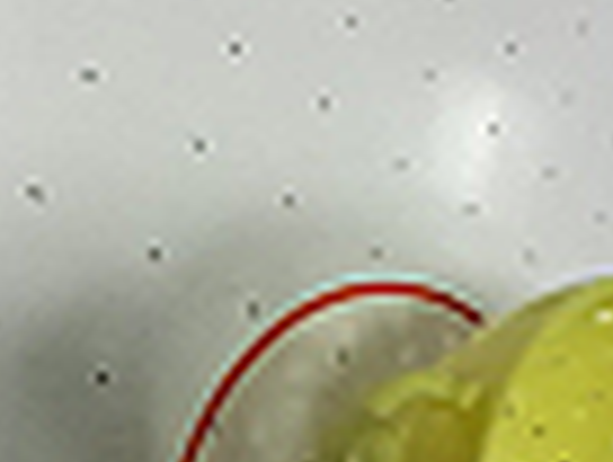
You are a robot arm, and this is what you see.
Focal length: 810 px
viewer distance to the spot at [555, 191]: 23.5 cm.
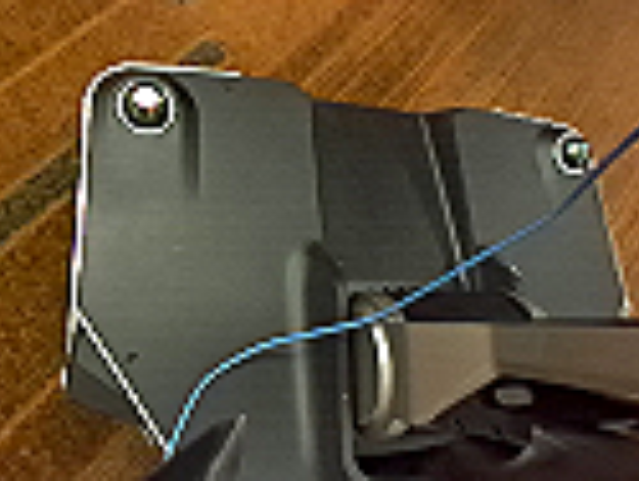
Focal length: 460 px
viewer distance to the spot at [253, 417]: 39.6 cm.
